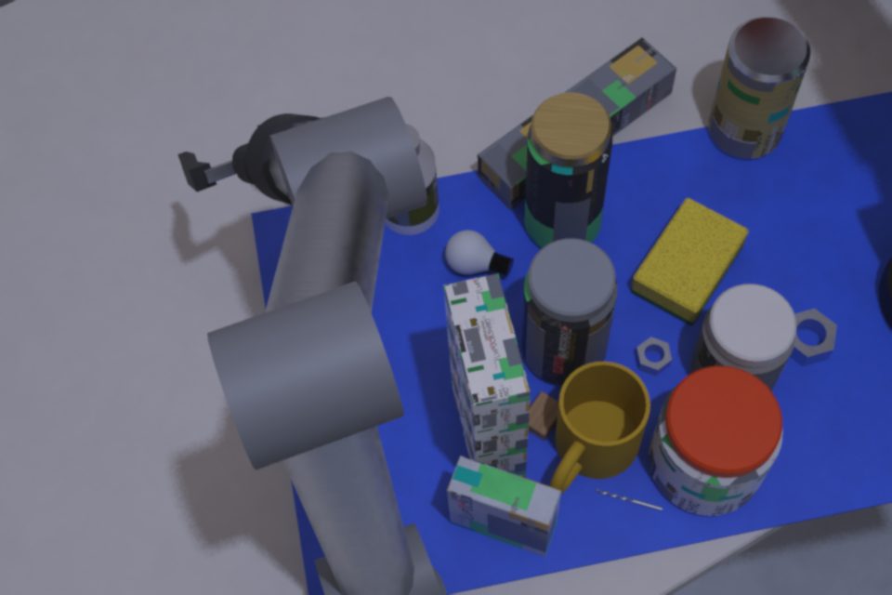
Estimate the camera's range to the mug at x=599, y=416.
Answer: 40.4 inches.
camera to the spot at pixel x=596, y=380 distance pls
Answer: 39.1 inches.
How far from the camera would you say the jar at x=567, y=168 is?
Answer: 38.4 inches.
Does the sponge at x=688, y=261 lie beyond 50 inches of the camera?
Answer: No.
If I'm looking through this camera, how far away is the spot at pixel x=779, y=286?
Answer: 42.3 inches.
Less than 20 inches from the camera: is that where the spot at pixel x=677, y=358 is?
Answer: No.
What's the distance from my viewpoint to the spot at pixel x=6, y=67?
Answer: 47.7 inches.
